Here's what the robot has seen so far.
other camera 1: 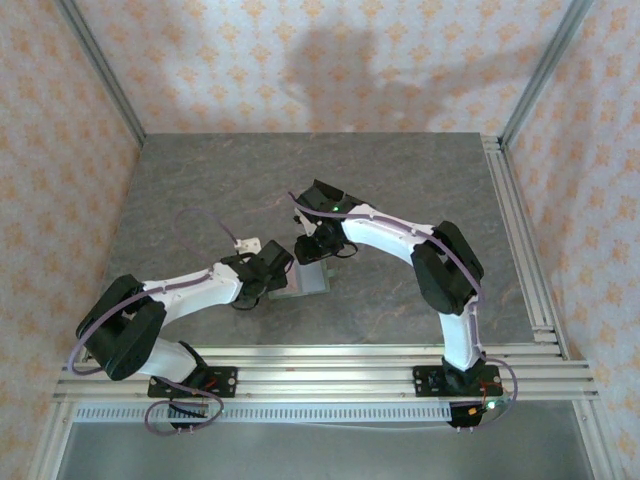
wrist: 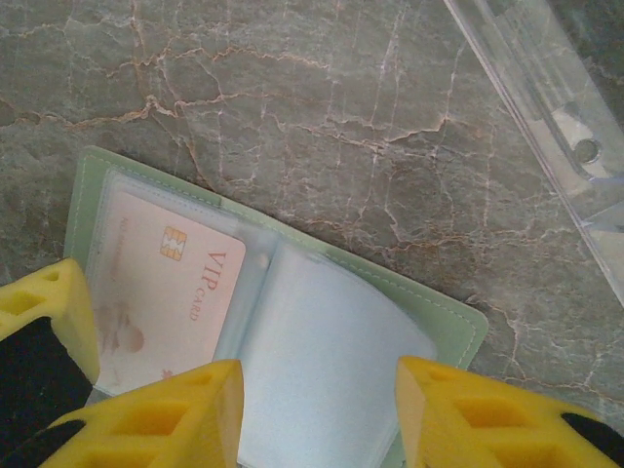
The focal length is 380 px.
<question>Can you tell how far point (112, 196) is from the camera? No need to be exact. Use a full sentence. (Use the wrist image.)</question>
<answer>Looking through the camera, point (112, 196) is about 6 inches away.</answer>
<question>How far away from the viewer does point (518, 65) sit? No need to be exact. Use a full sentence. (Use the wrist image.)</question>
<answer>The range from the camera to point (518, 65) is 4 inches.</answer>
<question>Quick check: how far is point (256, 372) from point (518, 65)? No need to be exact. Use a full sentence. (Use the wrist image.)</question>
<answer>Point (256, 372) and point (518, 65) sit about 5 inches from each other.</answer>
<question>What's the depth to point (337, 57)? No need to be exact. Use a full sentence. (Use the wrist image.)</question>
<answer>Point (337, 57) appears at a camera distance of 5 inches.</answer>
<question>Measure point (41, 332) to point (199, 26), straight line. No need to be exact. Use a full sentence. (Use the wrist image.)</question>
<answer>From point (41, 332) to point (199, 26) it is 4 inches.</answer>
